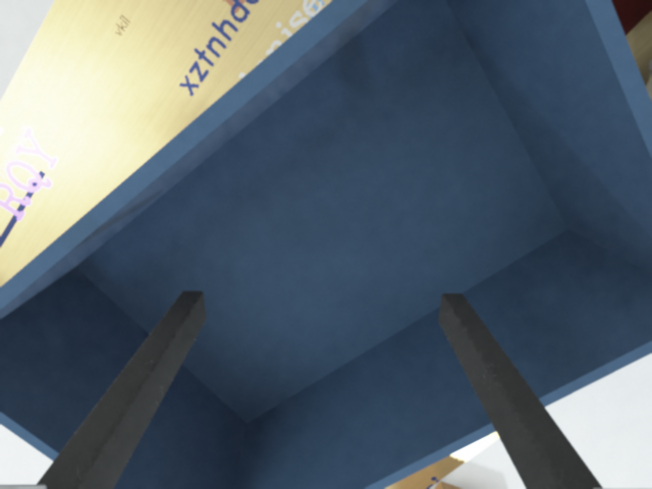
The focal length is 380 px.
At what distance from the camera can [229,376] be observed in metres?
0.206

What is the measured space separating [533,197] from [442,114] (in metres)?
0.057

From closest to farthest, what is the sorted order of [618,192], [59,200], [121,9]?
1. [618,192]
2. [121,9]
3. [59,200]

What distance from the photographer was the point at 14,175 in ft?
0.551

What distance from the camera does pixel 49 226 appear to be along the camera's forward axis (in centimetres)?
17.7

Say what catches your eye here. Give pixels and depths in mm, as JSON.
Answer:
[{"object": "bin", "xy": [357, 248], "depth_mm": 179}]

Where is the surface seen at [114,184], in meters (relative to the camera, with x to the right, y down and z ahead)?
(-0.095, -0.027, 0.170)

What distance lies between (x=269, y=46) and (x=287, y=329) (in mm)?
130

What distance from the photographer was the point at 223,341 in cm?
19.8

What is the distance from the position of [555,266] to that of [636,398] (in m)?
0.126

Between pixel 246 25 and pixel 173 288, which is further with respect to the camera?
pixel 173 288

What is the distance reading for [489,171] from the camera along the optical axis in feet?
0.546

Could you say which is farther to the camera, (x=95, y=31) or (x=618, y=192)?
(x=95, y=31)

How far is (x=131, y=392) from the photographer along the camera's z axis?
8.6 centimetres

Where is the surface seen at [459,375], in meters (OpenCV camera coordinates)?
(0.053, 0.052, 0.150)

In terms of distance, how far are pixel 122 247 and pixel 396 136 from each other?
0.135 metres

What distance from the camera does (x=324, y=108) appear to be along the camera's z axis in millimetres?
156

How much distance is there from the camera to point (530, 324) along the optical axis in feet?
0.484
